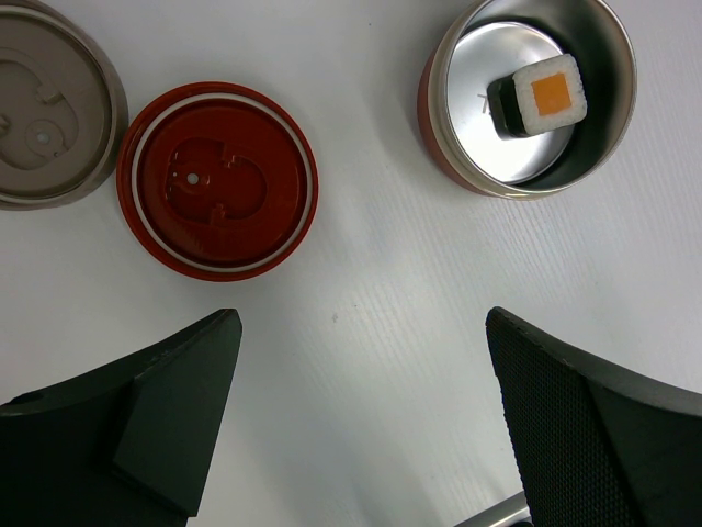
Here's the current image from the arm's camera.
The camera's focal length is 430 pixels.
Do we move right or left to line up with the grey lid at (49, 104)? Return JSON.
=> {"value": "left"}
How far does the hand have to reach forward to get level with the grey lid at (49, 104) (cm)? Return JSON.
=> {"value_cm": 14.8}
